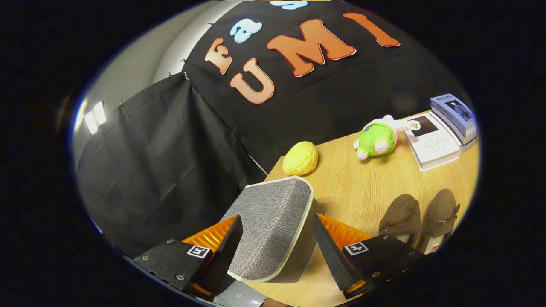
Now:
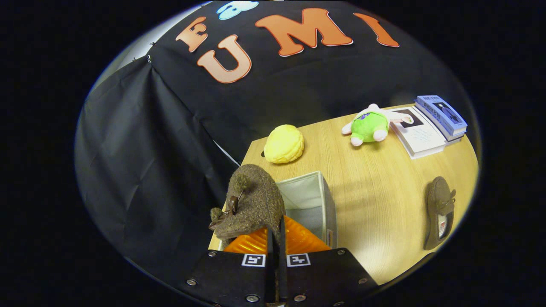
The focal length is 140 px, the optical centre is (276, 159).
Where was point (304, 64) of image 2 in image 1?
[318, 82]
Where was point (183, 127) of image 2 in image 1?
[221, 141]
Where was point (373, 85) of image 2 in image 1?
[386, 94]
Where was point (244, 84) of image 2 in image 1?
[271, 104]
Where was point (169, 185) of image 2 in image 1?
[203, 188]
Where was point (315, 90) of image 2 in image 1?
[333, 107]
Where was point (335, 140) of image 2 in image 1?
[348, 154]
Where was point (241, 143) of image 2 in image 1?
[273, 159]
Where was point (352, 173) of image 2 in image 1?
[354, 186]
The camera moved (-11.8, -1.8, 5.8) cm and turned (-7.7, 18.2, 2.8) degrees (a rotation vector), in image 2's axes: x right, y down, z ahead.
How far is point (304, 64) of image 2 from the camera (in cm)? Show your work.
Same point in image 1: (318, 82)
Lens distortion: too large to triangulate
Depth by eye ≈ 47.6 cm
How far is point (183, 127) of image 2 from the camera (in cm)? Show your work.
Same point in image 1: (221, 141)
Lens distortion: too large to triangulate
Depth by eye ≈ 72.6 cm
